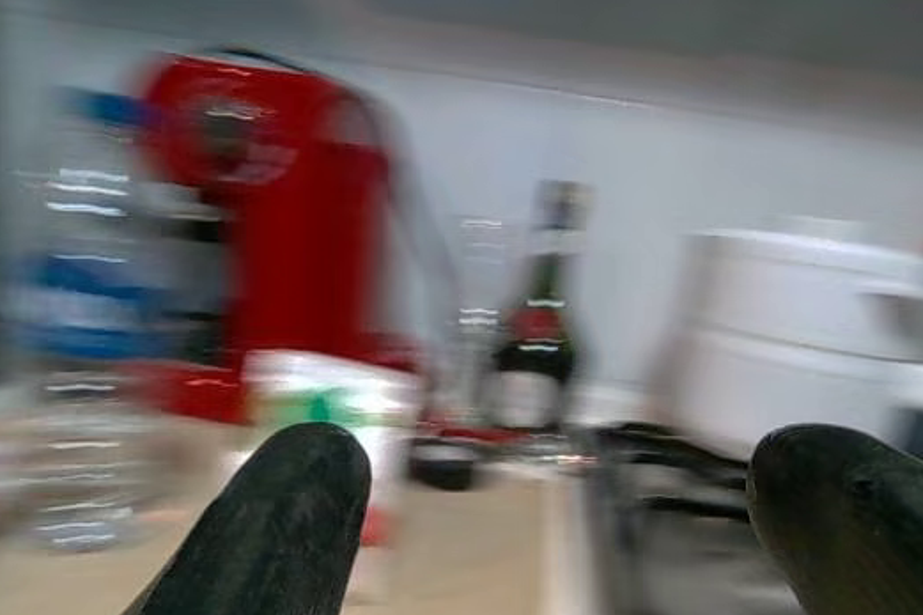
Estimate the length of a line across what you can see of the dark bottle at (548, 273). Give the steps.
Actual span ~ 23.3 cm
Endpoints: (523, 429), (564, 183)
Apparent span = sqrt((564 - 523)**2 + (429 - 183)**2) = 249 px
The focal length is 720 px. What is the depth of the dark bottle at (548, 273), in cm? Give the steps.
Distance from the camera = focal length * actual span / apparent span = 720 * 23.3 / 249 = 67.4 cm
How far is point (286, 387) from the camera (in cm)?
33.7
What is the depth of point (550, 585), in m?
0.38
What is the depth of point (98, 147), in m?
0.31
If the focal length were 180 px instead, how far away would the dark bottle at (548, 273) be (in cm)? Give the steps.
Distance from the camera = focal length * actual span / apparent span = 180 * 23.3 / 249 = 16.8 cm
